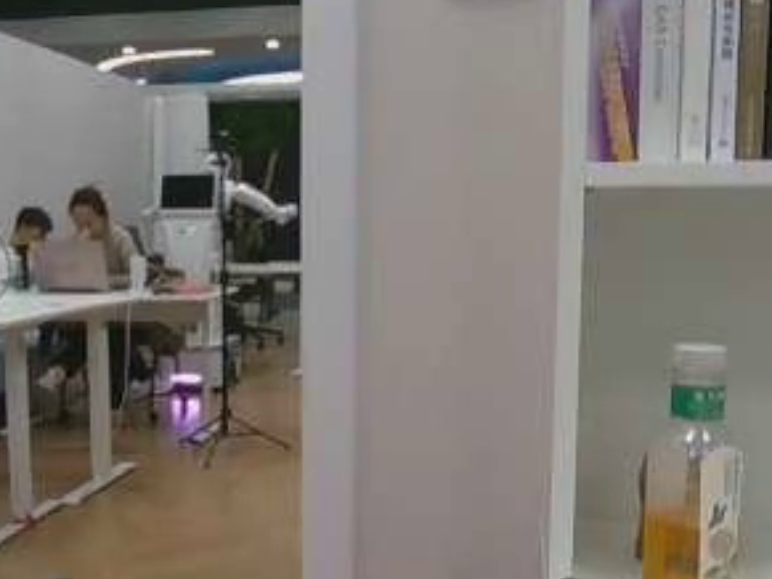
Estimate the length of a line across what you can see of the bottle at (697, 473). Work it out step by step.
Physical size ≈ 7.1 cm
Edge pixels: (646, 471), (741, 476)
Size in pixels = sqrt((741 - 646)^2 + (476 - 471)^2) = 95 px
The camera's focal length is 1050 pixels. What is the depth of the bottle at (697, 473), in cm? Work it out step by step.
Distance = focal length * physical size / size in pixels = 1050 * 7.1 / 95 = 78.5 cm
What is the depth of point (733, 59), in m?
0.807
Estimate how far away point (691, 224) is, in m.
1.003
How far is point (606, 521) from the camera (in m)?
1.043
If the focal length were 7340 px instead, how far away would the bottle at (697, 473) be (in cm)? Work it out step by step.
Distance = focal length * physical size / size in pixels = 7340 * 7.1 / 95 = 548.6 cm
